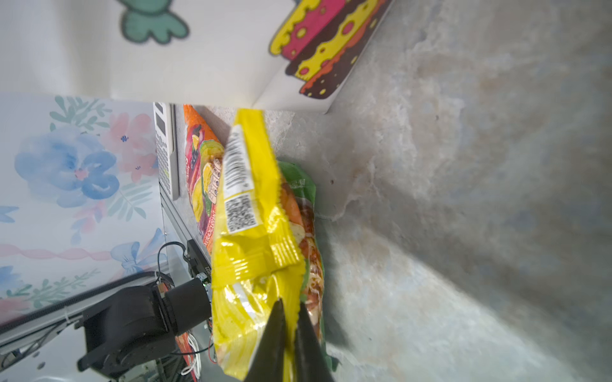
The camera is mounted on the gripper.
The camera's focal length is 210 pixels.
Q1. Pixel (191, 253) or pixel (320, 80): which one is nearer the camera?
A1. pixel (320, 80)

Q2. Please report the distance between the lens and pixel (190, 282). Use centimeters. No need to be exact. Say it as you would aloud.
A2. thirty-three centimetres

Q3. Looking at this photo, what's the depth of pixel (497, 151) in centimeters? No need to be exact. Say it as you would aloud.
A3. eight centimetres

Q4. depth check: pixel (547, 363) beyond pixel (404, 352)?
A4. no

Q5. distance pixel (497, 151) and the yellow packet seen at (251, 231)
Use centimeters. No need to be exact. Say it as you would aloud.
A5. ten centimetres

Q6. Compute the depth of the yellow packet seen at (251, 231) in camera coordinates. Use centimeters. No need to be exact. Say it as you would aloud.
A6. ten centimetres

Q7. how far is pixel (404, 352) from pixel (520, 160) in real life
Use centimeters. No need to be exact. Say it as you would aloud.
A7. ten centimetres

